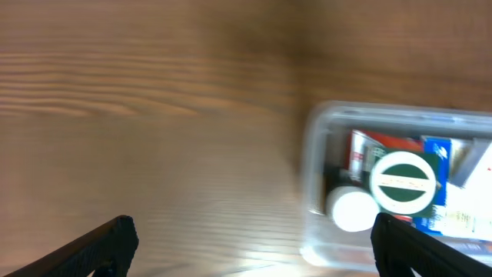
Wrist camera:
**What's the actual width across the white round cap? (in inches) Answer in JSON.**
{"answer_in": 1.3}

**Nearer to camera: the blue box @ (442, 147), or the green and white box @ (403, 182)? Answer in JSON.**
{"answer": "green and white box"}

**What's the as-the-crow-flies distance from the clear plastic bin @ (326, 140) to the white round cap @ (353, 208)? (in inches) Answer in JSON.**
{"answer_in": 4.9}

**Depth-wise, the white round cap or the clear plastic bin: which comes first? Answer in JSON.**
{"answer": "white round cap"}

